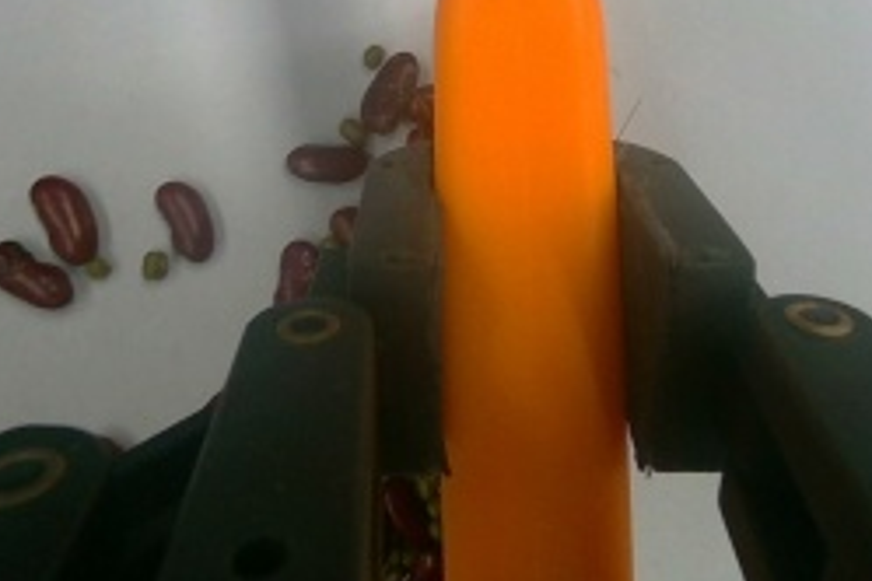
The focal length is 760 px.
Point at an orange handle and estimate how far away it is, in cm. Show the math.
Pixel: (537, 519)
Edge pixels: (444, 218), (616, 213)
Apparent size = √((616 - 444)² + (218 - 213)²) = 172 px
Real size ≈ 1.9 cm
Depth = focal length · real size / apparent size = 760 · 1.9 / 172 = 8.4 cm
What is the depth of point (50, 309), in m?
0.135
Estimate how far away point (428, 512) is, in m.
0.138
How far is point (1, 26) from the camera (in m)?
0.140
